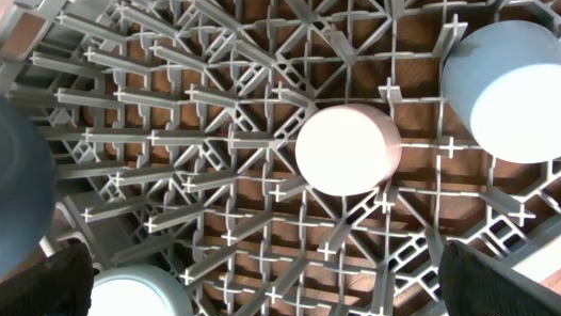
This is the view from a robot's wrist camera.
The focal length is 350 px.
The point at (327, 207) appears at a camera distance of 320 millimeters.
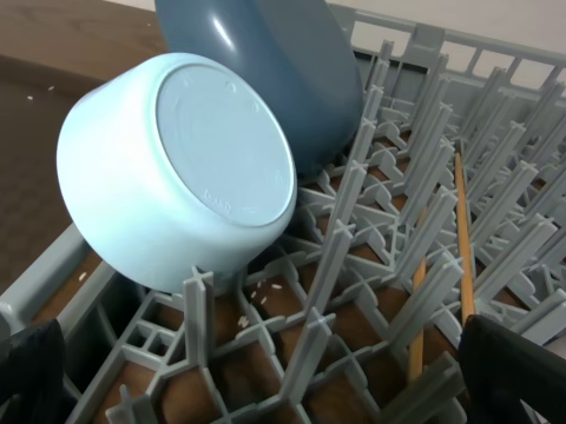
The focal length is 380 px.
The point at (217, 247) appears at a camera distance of 155 millimeters.
